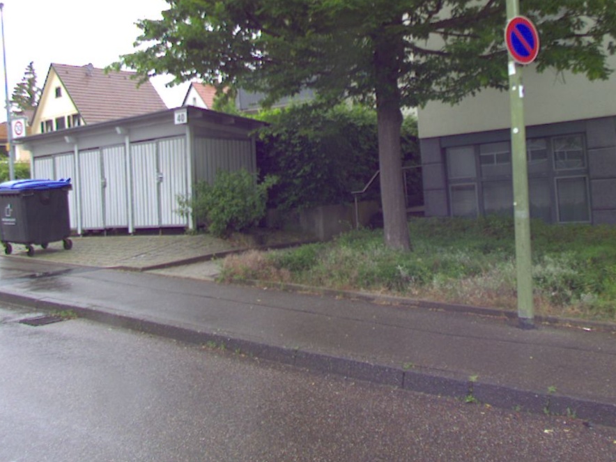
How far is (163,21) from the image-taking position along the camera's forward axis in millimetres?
9639

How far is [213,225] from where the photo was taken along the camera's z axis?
1191 cm

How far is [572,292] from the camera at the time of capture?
6.88 metres

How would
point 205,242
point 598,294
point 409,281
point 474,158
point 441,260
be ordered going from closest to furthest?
point 598,294 < point 409,281 < point 441,260 < point 205,242 < point 474,158

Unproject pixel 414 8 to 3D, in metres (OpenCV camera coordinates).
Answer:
(1.12, -2.28, 7.23)

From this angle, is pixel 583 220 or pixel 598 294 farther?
pixel 583 220

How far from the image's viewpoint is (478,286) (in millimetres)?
7252

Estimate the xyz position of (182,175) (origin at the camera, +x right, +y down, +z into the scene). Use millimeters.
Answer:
(-2317, -984, 12692)

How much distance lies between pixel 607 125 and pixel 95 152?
378 inches

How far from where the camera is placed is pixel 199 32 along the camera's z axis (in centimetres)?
852

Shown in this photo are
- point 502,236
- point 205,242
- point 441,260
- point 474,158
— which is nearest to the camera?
point 441,260

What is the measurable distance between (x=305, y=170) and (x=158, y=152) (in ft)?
9.32

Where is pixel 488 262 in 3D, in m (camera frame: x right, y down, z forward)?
(2.15, 0.35, 8.44)

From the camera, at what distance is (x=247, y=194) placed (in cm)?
1206

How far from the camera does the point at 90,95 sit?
176 ft

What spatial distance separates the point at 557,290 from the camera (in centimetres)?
693

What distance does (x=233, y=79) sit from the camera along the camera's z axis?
34.7ft

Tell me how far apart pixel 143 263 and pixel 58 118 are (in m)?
47.4

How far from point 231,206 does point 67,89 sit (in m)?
45.3

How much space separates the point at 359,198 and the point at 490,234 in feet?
12.7

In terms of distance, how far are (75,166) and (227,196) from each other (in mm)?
4336

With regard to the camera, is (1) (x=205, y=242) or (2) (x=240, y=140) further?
(2) (x=240, y=140)
